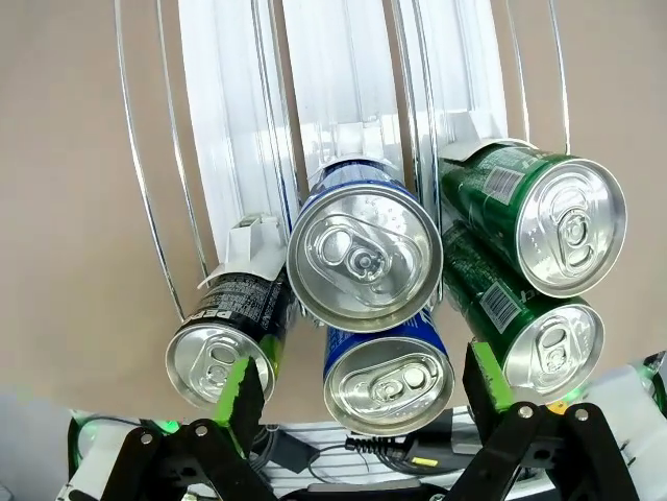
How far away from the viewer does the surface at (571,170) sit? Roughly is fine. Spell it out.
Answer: Four inches.
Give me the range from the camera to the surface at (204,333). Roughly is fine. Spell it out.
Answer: Six inches.
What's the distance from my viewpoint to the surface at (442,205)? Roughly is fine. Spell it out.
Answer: Ten inches.
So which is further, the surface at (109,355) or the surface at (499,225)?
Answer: The surface at (109,355).
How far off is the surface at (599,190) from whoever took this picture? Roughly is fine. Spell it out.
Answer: Five inches.
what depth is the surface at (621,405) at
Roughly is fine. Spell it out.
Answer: Seventeen inches.
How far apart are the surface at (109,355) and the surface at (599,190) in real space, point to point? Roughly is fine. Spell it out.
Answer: Fifteen inches.
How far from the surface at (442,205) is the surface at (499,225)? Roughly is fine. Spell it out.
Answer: Four inches.
